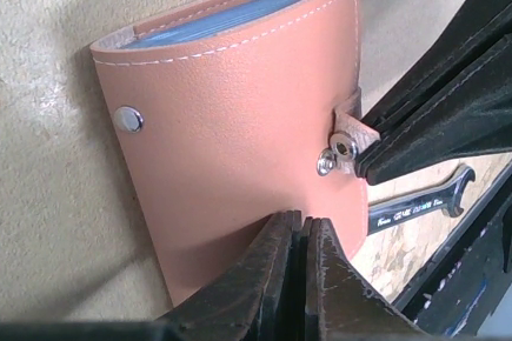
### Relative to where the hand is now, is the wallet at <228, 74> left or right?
left

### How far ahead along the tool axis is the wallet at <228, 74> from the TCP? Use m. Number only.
0.008

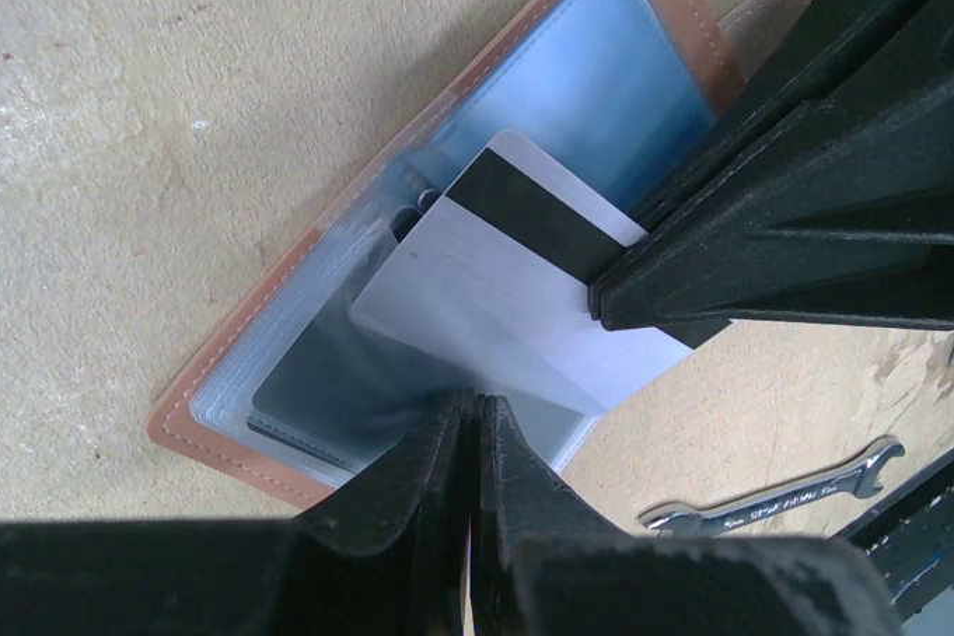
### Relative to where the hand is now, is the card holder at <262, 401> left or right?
left

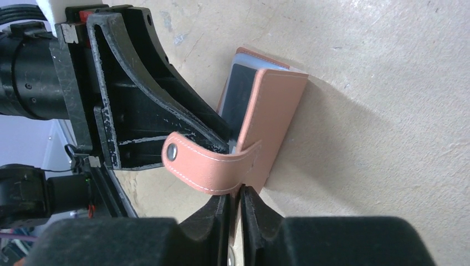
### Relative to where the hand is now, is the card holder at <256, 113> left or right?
right

